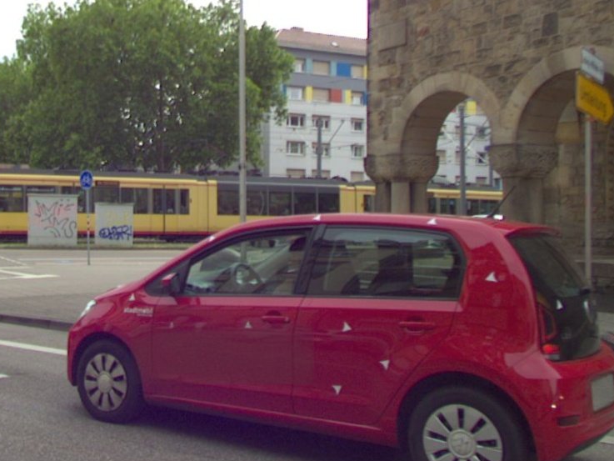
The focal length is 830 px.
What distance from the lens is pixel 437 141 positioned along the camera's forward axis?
1865 cm

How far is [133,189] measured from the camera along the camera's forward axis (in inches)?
1652

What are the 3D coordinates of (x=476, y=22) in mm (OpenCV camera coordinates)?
(2978, -3729, 16315)

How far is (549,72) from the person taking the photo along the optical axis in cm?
1530

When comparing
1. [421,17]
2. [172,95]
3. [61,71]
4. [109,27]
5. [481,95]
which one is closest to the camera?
[481,95]

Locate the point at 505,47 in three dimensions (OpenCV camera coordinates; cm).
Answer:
(336, -317, 1590)

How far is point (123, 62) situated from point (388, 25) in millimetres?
44393

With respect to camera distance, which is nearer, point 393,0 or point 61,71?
point 393,0

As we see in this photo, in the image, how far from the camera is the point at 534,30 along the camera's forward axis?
607 inches

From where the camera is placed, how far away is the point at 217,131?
62529 mm

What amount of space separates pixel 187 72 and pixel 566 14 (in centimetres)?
5516

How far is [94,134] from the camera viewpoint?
61.5m

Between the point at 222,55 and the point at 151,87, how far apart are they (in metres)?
6.23

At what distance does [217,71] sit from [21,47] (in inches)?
783

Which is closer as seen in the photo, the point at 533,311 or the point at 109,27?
the point at 533,311

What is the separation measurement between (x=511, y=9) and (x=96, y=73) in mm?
56652

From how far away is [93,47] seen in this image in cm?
5810

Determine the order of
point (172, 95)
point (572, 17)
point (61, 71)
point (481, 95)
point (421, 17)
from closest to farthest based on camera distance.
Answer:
point (572, 17), point (481, 95), point (421, 17), point (61, 71), point (172, 95)

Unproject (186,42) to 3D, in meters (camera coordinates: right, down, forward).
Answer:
(-9.29, -14.05, 63.56)

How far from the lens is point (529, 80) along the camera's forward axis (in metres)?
15.5

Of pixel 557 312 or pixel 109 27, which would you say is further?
pixel 109 27

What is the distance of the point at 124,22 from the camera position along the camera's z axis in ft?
208

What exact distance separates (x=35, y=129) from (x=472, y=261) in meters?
61.1
